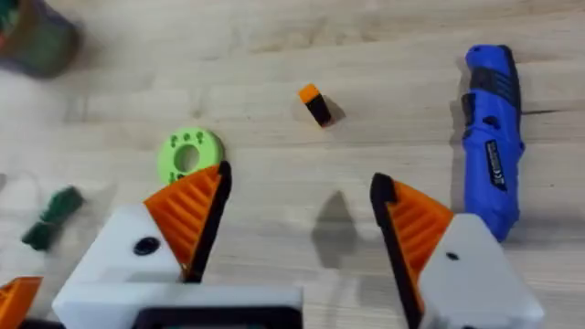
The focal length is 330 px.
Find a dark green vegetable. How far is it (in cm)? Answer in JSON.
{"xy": [53, 217], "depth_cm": 46.8}
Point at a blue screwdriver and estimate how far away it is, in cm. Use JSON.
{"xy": [490, 156], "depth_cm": 31.9}
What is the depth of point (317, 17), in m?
0.449
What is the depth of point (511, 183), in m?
0.313
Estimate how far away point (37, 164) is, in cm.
52.3
